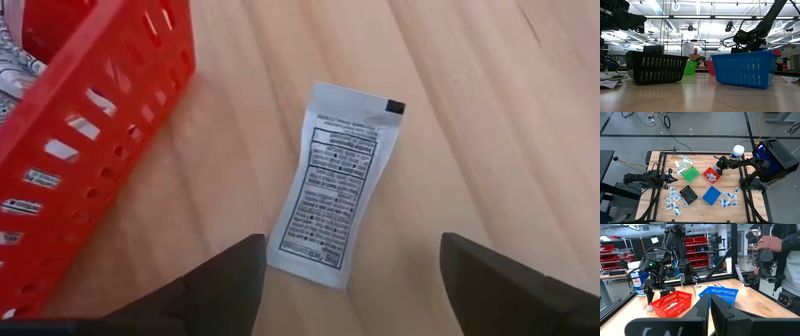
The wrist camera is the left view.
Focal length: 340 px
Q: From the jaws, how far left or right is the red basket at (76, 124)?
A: I'd say 0.06 m to the left.
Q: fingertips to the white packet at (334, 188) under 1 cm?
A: no
